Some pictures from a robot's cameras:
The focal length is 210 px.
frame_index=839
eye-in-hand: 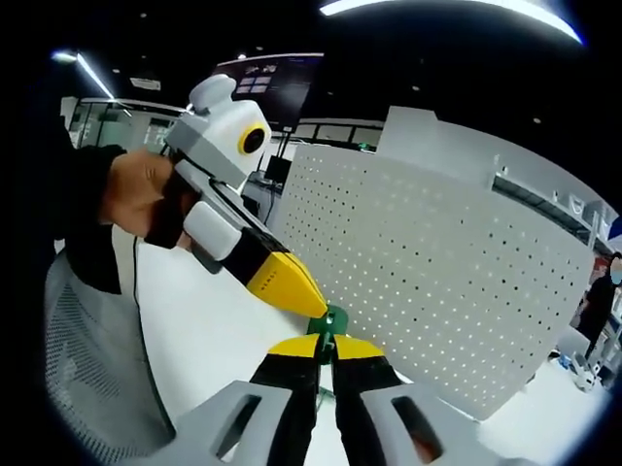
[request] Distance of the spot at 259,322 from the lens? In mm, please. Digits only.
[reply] 370
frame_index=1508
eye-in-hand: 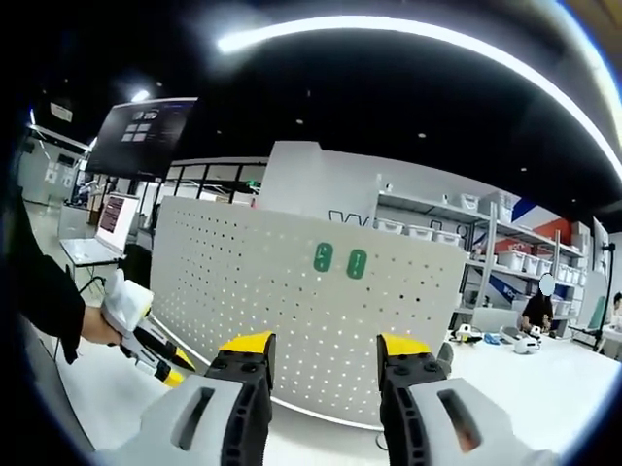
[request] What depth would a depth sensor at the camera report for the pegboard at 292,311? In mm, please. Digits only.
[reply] 319
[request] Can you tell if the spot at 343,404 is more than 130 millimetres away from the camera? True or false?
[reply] true
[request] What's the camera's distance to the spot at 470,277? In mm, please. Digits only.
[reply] 2128
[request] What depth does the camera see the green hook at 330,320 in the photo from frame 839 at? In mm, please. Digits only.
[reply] 122
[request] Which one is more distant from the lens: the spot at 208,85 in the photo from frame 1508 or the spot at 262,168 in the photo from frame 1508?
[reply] spot at 262,168 in the photo from frame 1508
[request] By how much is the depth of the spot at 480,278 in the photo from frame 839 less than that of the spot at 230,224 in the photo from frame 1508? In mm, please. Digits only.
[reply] 130
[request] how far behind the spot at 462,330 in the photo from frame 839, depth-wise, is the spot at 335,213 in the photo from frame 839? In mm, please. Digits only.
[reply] 184
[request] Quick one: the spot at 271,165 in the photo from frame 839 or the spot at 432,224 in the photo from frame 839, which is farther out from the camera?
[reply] spot at 271,165 in the photo from frame 839
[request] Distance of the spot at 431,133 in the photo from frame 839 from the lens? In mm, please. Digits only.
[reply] 2284
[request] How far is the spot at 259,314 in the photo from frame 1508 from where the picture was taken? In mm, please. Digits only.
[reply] 333
